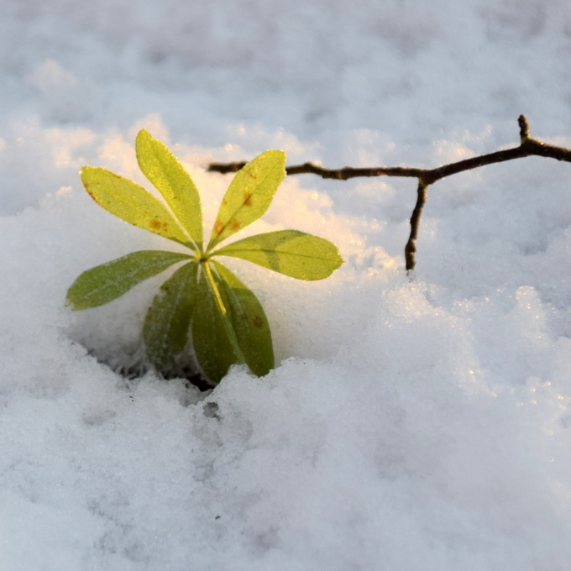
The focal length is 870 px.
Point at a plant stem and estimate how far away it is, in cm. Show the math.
Location: (223, 313)
Opposite edges: (204, 261), (242, 364)
Size in pixels = √((242 - 204)² + (364 - 261)²) = 110 px
Real size ≈ 2.0 cm
Depth = focal length × real size / size in pixels = 870 × 2.0 / 110 = 15.8 cm
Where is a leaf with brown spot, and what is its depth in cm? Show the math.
Location: (131, 203)
Opposite edges: (81, 170), (190, 243)
Size in pixels = √((190 - 81)² + (243 - 170)²) = 131 px
Real size ≈ 2.4 cm
Depth = focal length × real size / size in pixels = 870 × 2.4 / 131 = 15.9 cm
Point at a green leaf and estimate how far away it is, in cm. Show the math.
Location: (288, 254)
Opposite edges: (216, 250), (342, 260)
Size in pixels = √((342 - 216)² + (260 - 250)²) = 126 px
Real size ≈ 2.3 cm
Depth = focal length × real size / size in pixels = 870 × 2.3 / 126 = 15.9 cm
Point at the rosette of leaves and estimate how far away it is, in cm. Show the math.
Location: (201, 266)
Opposite edges: (102, 168), (271, 367)
Size in pixels = √((271 - 102)² + (367 - 168)²) = 261 px
Real size ≈ 4.8 cm
Depth = focal length × real size / size in pixels = 870 × 4.8 / 261 = 16.0 cm
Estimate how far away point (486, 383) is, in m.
0.148
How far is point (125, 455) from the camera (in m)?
0.148
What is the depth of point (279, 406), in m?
0.152
